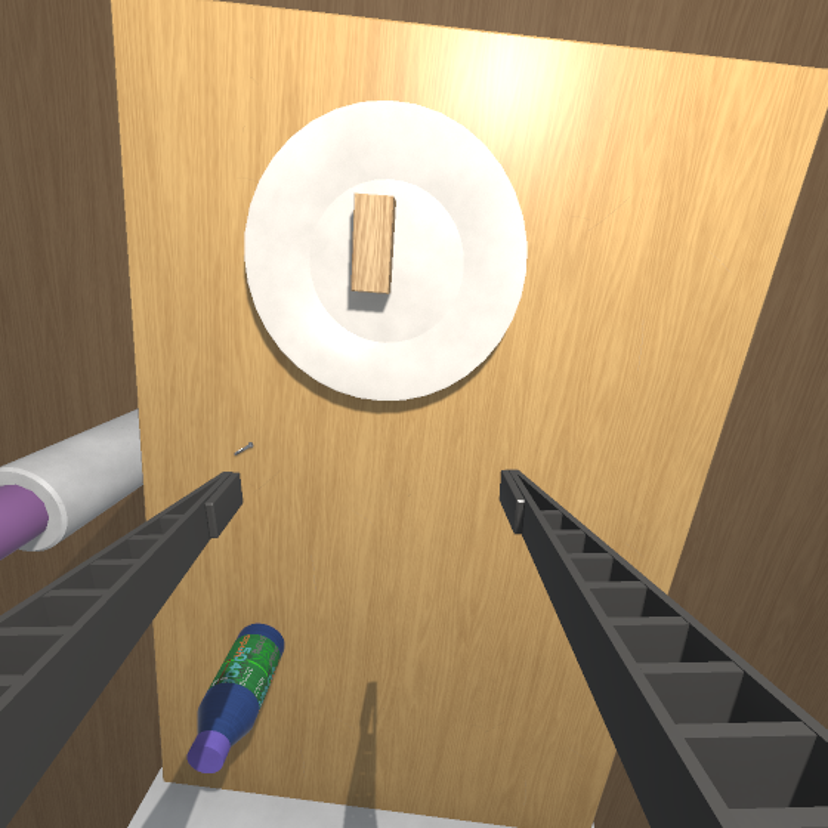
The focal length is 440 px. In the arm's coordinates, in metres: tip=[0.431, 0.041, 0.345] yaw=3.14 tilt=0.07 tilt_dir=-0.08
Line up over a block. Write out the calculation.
Block: pixel (373, 243)
Where the gripper would land: (412, 355)
Gap right in the picture ≈ -0.028 m
Gap up in the picture ≈ 0.087 m
Picture right, in the arm's axes = (cos(yaw), sin(yaw)) = (cos(3.14), sin(3.14)) = (-1.000, 0.002)
Picture up, in the arm's axes = (-sin(yaw), cos(yaw)) = (-0.002, -1.000)
Move = gap right × picture right + gap up × picture up = -0.028 × (-1.000, 0.002) + 0.087 × (-0.002, -1.000) = (0.028, -0.087) m
Goal = tip + move = (0.431, 0.041) + (0.028, -0.087) = (0.459, -0.046) m
Length of the move = √(0.028² + (-0.087)²) = 0.091 m
Lined up before the move (within 0.02 m)? 0.091 ≥ 0.02, so no
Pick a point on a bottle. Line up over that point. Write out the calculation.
Bottle: pixel (235, 695)
Where the gripper would land: (412, 355)
Gap right in the picture ≈ -0.154 m
Gap up in the picture ≈ -0.289 m
Picture right, in the arm's axes = (cos(yaw), sin(yaw)) = (cos(3.14), sin(3.14)) = (-1.000, 0.002)
Picture up, in the arm's axes = (-sin(yaw), cos(yaw)) = (-0.002, -1.000)
Move = gap right × picture right + gap up × picture up = -0.154 × (-1.000, 0.002) + (-0.289) × (-0.002, -1.000) = (0.155, 0.289) m
Goal = tip + move = (0.431, 0.041) + (0.155, 0.289) = (0.586, 0.330) m
Length of the move = √(0.155² + 0.289²) = 0.328 m
Lined up before the move (within 0.02 m)? 0.328 ≥ 0.02, so no
